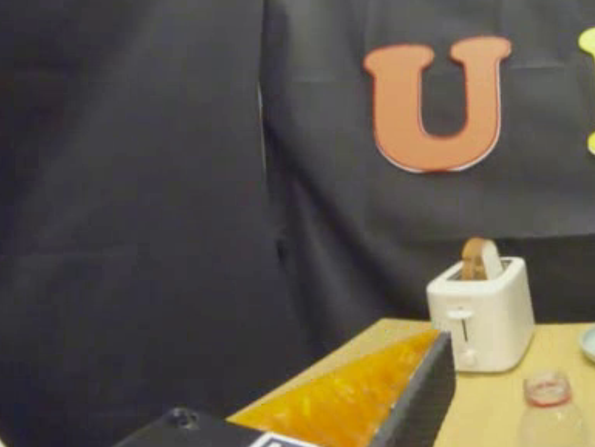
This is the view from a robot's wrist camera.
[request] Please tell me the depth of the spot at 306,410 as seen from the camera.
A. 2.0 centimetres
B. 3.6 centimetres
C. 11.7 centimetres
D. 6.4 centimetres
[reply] C
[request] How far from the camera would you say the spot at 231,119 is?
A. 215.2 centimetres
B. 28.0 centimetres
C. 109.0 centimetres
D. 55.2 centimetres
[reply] C
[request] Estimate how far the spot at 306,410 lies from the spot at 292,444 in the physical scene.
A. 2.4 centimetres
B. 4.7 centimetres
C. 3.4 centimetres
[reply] A
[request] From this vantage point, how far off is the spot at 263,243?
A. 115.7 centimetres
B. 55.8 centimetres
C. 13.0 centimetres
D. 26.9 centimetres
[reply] A
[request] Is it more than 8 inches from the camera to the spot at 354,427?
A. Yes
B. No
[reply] B
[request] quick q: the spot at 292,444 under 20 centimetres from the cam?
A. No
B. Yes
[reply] B
